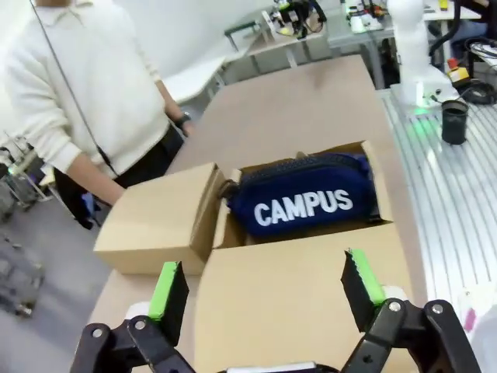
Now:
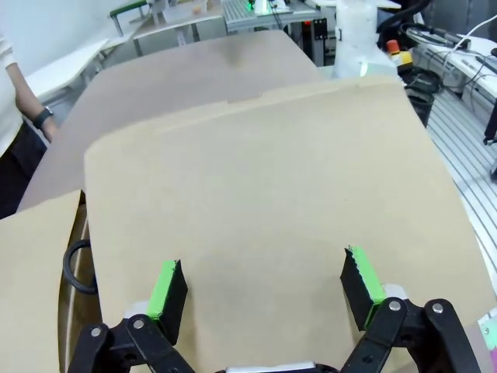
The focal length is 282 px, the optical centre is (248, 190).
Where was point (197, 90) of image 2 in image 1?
[290, 107]
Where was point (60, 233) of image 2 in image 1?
[204, 178]
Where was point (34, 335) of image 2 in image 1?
[184, 217]
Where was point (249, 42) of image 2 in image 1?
[332, 68]
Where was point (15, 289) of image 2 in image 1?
[176, 202]
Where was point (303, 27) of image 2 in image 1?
hidden
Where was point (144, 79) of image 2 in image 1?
[254, 97]
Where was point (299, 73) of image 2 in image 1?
[360, 94]
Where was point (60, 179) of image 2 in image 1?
[197, 162]
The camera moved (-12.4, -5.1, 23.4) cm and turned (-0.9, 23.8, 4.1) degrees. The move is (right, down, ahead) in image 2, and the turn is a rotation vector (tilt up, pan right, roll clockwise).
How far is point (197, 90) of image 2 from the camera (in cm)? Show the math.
Same point in image 1: (290, 107)
Lens distortion: too large to triangulate
Depth: about 53.5 cm
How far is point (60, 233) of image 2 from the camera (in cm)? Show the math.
Same point in image 1: (204, 178)
Lens distortion: too large to triangulate
Depth: about 19.2 cm
